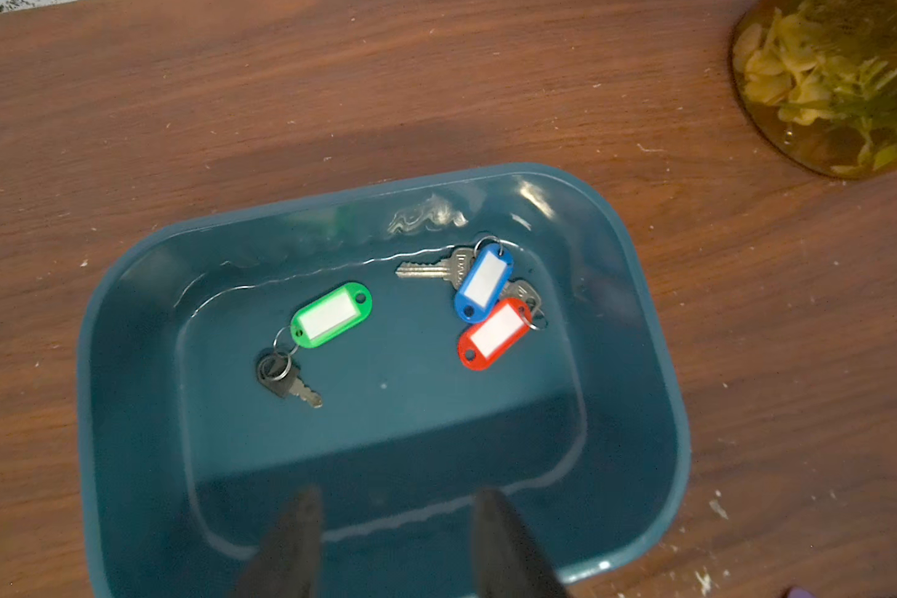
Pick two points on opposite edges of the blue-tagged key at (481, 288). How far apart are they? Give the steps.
Physical size: about 4.5 cm
Edge pixels: (465, 320), (502, 248)
Size in the image = sqrt((502 - 465)^2 + (320 - 248)^2) = 81 px
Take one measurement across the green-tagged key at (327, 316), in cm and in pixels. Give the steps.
Physical size: about 4.9 cm
Edge pixels: (292, 337), (369, 293)
Size in the image = sqrt((369 - 292)^2 + (337 - 293)^2) = 89 px
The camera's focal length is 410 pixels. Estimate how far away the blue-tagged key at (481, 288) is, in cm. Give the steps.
Distance = focal length * physical size / size in the image = 410 * 4.5 / 81 = 22.8 cm
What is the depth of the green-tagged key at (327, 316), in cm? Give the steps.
Distance = focal length * physical size / size in the image = 410 * 4.9 / 89 = 22.6 cm
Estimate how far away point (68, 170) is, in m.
0.25
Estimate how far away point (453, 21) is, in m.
0.30
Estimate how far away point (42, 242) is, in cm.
24.3
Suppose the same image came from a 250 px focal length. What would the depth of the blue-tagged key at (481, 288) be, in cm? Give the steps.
Distance = focal length * physical size / size in the image = 250 * 4.5 / 81 = 13.9 cm
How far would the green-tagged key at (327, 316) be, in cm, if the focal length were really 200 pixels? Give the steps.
Distance = focal length * physical size / size in the image = 200 * 4.9 / 89 = 11.0 cm
